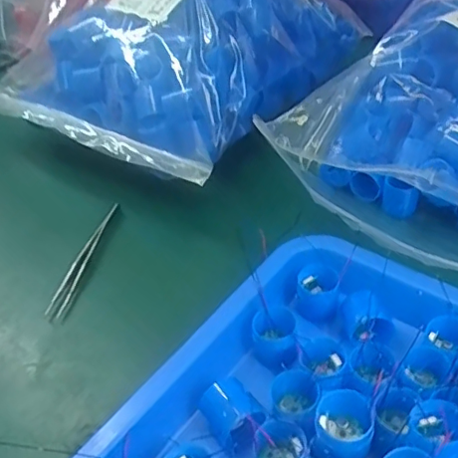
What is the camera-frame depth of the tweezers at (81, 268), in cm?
46.6
